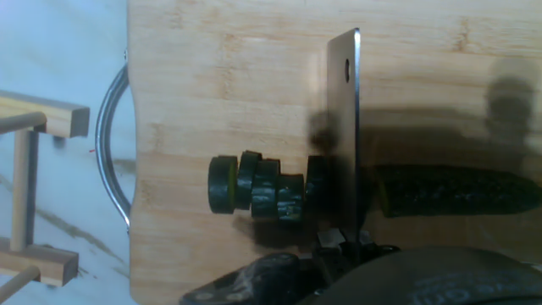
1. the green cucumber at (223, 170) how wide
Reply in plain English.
1.7 centimetres or so.
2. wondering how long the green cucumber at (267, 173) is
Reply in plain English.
About 3.5 centimetres, I think.
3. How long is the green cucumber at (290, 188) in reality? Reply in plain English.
About 2.8 centimetres.
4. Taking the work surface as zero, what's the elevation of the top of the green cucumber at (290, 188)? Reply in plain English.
Its top is 4.8 centimetres up.
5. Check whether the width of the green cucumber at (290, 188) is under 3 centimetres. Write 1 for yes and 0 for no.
1
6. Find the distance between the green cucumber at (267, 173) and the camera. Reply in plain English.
Close to 23.1 centimetres.
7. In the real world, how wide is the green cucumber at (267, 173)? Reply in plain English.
It measures about 1.4 centimetres.
